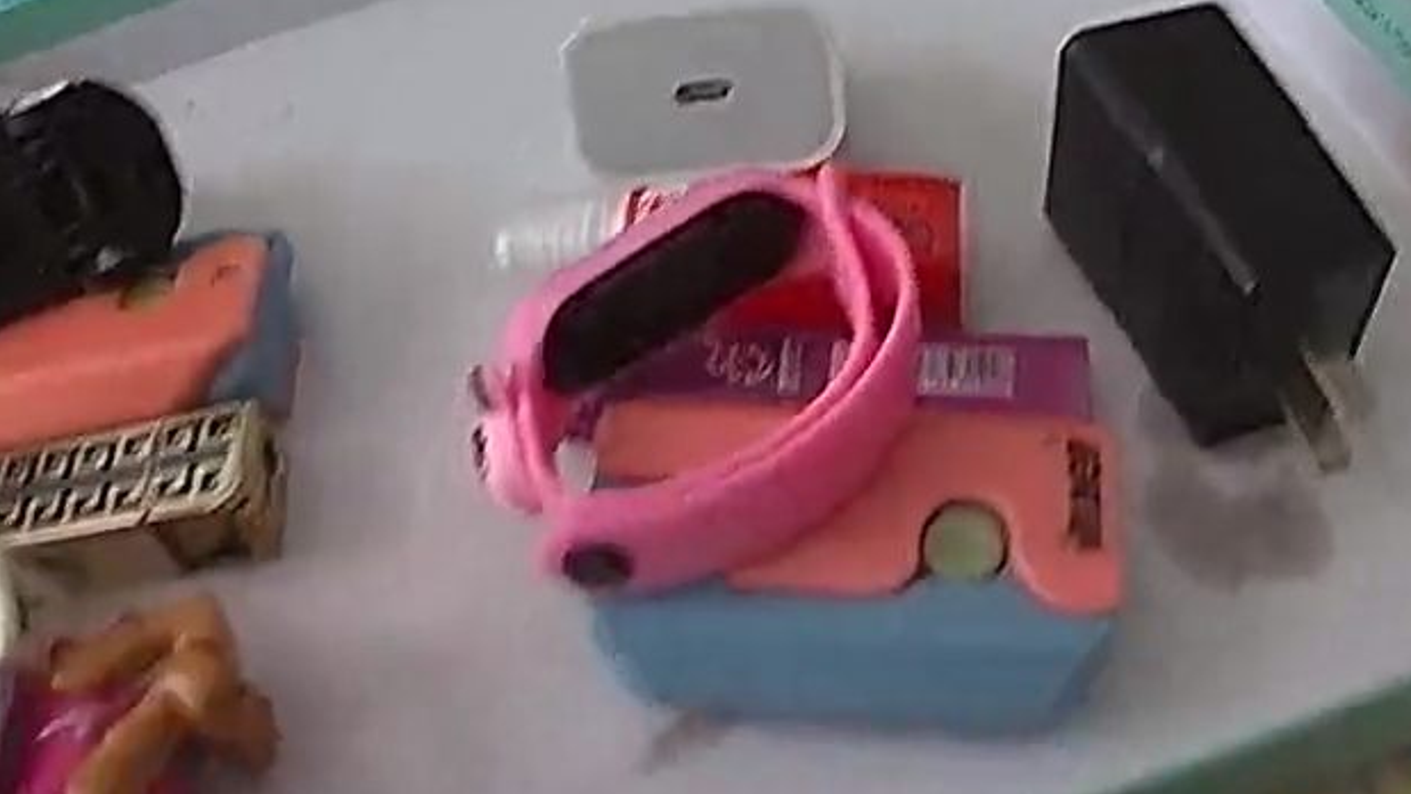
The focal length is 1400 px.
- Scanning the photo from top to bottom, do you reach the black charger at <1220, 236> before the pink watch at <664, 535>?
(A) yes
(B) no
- A
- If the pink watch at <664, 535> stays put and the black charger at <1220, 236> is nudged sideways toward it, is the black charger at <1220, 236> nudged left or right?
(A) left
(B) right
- A
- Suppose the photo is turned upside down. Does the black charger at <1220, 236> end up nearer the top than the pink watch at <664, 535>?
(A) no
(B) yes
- A
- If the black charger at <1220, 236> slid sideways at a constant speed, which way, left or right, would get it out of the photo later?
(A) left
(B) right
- A
